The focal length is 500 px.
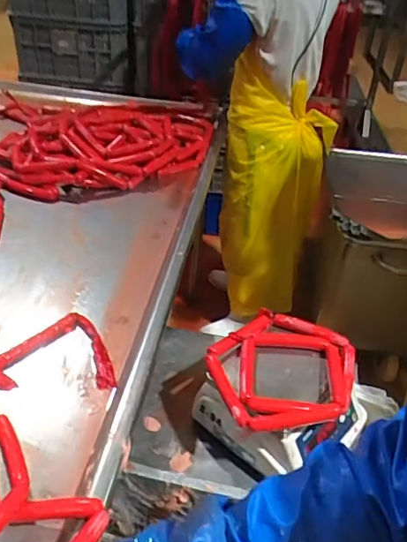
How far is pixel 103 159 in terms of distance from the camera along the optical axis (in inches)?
56.12

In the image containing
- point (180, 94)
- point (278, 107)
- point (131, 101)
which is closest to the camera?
point (278, 107)

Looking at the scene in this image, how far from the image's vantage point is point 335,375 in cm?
87.6

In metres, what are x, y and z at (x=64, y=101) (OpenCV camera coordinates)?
(-0.559, -0.677, 2.016)

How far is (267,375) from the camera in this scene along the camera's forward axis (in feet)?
2.835

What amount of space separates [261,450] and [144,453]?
21.5 cm

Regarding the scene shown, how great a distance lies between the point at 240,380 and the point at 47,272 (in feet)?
1.573

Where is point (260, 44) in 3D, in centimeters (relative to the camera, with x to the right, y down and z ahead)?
(15.9, -62.8, 140.2)

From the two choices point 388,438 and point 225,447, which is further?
point 225,447

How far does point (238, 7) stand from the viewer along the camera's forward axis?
1.239m

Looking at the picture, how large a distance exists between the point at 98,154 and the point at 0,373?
2.532 ft

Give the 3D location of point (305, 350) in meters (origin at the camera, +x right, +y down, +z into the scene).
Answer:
(0.185, 0.145, 0.917)

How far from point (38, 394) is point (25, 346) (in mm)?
103

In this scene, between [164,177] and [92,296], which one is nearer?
[92,296]

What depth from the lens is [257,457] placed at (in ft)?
2.799

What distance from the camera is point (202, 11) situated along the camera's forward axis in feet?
6.584

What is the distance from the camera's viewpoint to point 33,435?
2.428 feet

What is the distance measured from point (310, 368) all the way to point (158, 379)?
12.89 inches

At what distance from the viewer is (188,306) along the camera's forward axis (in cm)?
208.4

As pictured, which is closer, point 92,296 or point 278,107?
point 92,296

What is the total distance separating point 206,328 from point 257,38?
115.6cm

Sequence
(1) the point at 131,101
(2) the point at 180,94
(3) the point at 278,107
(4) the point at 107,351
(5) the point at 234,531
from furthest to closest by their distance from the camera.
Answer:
(2) the point at 180,94
(1) the point at 131,101
(3) the point at 278,107
(4) the point at 107,351
(5) the point at 234,531

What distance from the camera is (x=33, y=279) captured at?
1.043 metres
